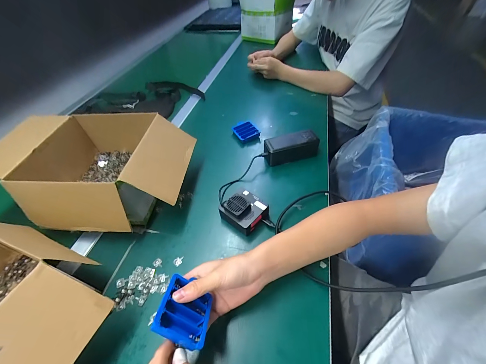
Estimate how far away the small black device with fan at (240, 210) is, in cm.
44.7
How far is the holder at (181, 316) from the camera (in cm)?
27.3
